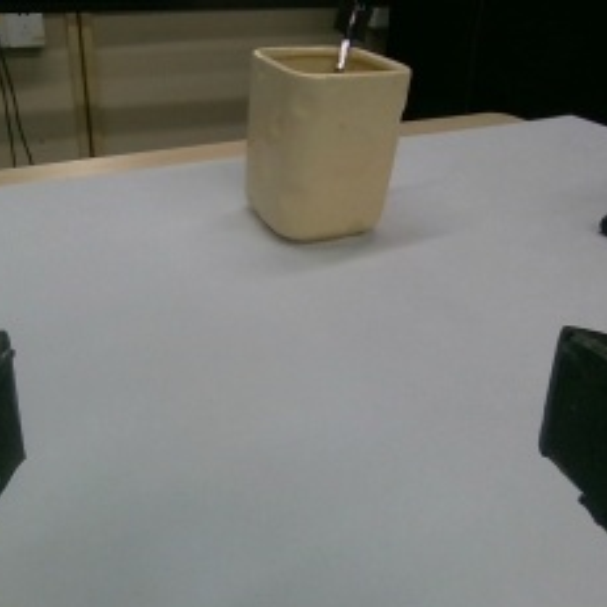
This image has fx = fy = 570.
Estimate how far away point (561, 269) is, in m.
0.369
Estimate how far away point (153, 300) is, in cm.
32.3
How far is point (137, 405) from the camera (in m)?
0.253
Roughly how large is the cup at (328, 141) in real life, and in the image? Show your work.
Real span ~ 13.4 cm
Opposite edges: (328, 45), (328, 237)
Span in the image = 237 - 45 = 192 px
